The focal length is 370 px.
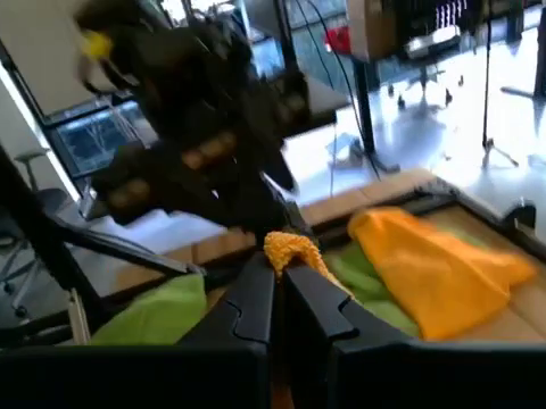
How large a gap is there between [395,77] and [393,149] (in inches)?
45.00

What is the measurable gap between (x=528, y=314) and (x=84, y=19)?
618 millimetres

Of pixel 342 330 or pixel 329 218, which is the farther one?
pixel 329 218

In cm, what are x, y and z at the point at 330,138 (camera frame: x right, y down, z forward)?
(50.7, -59.5, 336.4)

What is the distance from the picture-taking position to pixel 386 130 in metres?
3.30

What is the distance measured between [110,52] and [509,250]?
0.64 metres

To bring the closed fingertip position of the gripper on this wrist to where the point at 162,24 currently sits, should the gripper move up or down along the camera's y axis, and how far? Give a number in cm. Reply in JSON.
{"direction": "up", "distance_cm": 16.1}

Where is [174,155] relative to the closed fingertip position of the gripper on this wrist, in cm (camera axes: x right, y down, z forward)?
(-7.1, -5.4, 14.7)

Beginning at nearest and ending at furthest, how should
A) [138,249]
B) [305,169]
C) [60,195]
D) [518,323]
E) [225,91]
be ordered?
[225,91], [518,323], [138,249], [60,195], [305,169]

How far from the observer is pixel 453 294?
53.3cm

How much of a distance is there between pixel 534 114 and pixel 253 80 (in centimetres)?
335.2

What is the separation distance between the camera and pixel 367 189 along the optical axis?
859 mm

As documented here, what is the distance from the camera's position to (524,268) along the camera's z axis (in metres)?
0.56

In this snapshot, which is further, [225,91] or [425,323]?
[425,323]

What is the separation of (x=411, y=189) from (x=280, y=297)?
2.557 feet

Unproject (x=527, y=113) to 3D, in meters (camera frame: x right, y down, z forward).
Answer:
(1.935, -0.700, 2.968)

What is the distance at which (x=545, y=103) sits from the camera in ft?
9.88

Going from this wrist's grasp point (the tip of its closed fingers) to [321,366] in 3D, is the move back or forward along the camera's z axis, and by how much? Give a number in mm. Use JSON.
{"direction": "back", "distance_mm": 44}

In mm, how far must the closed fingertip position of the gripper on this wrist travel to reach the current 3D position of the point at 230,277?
616

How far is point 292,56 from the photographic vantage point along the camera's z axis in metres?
1.34

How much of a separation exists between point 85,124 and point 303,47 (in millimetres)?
1980

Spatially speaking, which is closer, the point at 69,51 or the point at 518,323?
the point at 518,323

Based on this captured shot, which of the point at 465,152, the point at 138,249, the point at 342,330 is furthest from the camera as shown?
the point at 465,152

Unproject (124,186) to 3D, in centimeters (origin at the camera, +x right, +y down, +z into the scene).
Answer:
(-10.3, -1.2, 24.9)

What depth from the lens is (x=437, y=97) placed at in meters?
3.60

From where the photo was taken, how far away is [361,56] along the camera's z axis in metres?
2.38

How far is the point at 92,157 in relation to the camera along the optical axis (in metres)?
3.23
